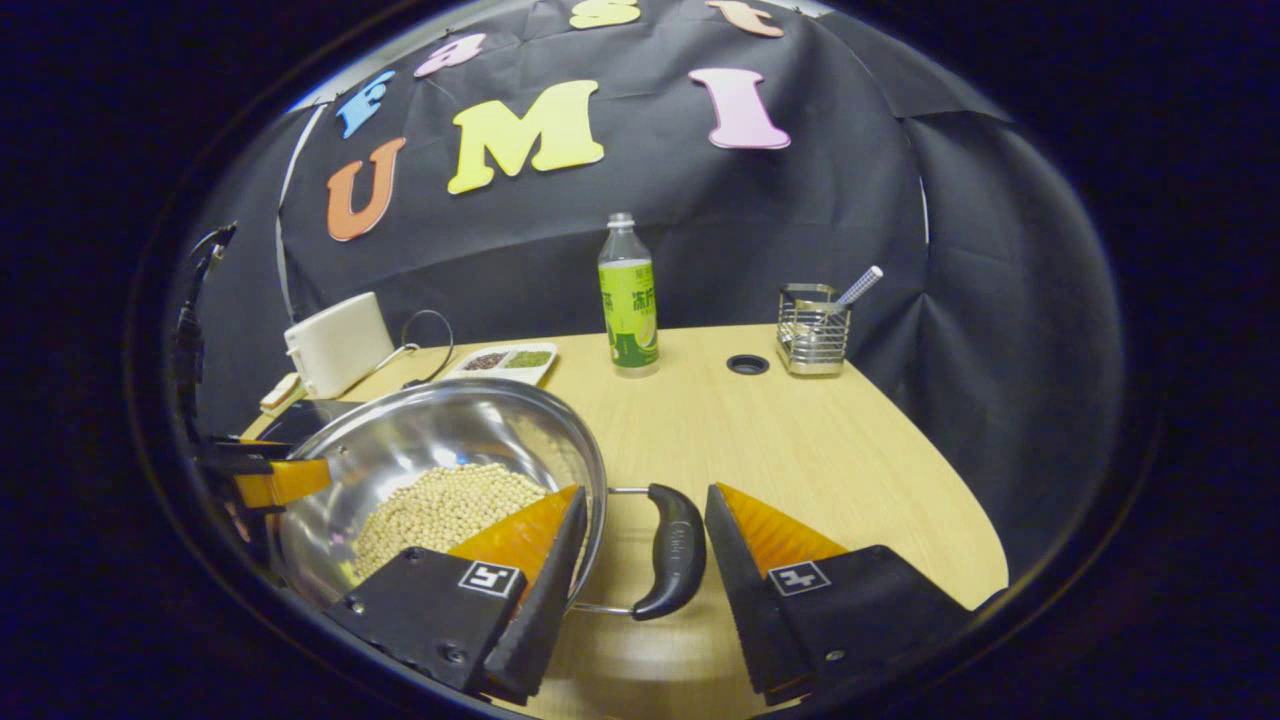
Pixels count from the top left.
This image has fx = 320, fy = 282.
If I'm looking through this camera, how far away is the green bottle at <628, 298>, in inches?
The camera is 14 in from the green bottle at <628, 298>.

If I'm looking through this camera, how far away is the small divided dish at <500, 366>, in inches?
The camera is 17 in from the small divided dish at <500, 366>.

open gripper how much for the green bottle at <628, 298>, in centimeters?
Looks like 6 cm.

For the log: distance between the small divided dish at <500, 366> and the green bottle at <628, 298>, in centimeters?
I'd say 22 cm.

